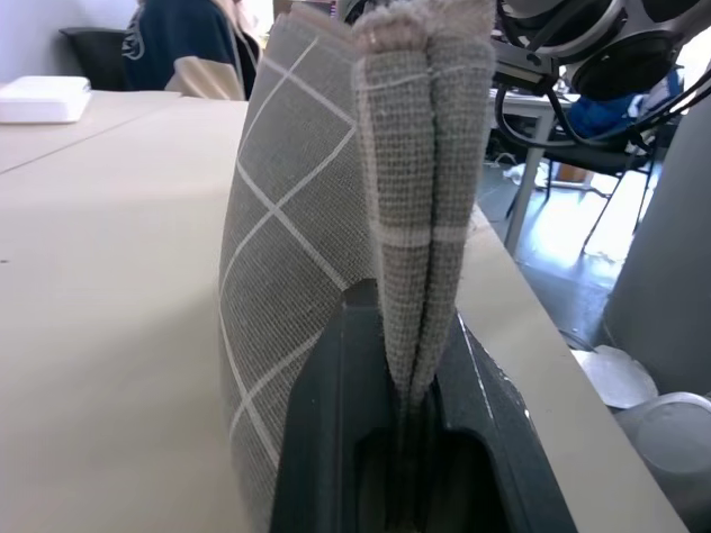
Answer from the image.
Question: Tell me how far into the scene the point at (342, 277) sits, measured from the camera. Report lengths in cm. No need to be exact. Just the number.
Answer: 10

Question: How far away from the viewer does the point at (604, 62) sit? Report lengths in cm. No need to be exact. Just the number.
Answer: 29

Question: camera distance: the point at (525, 331) less than the point at (696, 16)?
Answer: Yep

Question: How much distance separates the camera from the point at (177, 34)? Report lengths in cm. No need to be exact. Just the number.
Answer: 85

